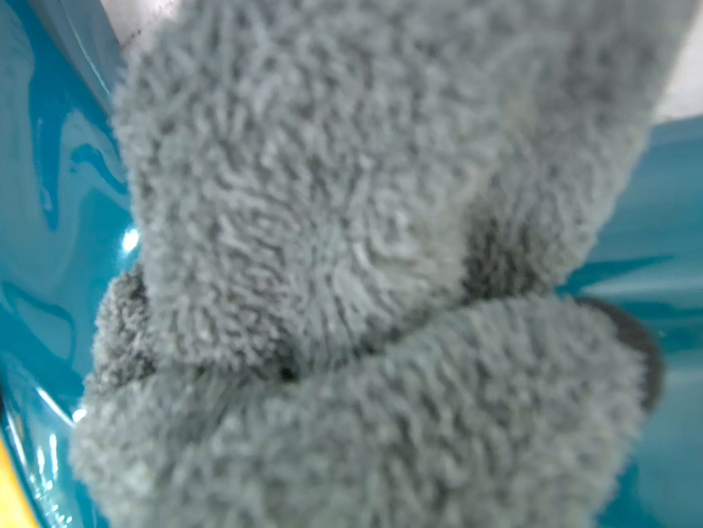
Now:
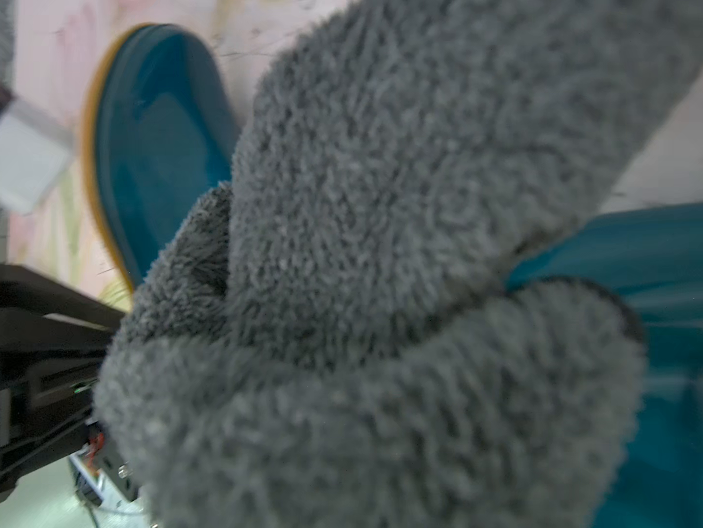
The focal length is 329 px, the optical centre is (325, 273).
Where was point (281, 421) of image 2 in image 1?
moved
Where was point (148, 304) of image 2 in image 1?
moved
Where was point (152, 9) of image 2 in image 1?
out of view
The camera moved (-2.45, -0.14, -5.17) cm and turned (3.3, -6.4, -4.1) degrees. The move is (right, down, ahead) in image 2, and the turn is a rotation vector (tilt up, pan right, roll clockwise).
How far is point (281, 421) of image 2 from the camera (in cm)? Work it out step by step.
Same point in image 1: it moved, so can't triangulate
Depth by eye ≈ 5.8 cm
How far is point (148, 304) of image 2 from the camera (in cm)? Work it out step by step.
Same point in image 1: it moved, so can't triangulate
Depth by eye ≈ 6.5 cm
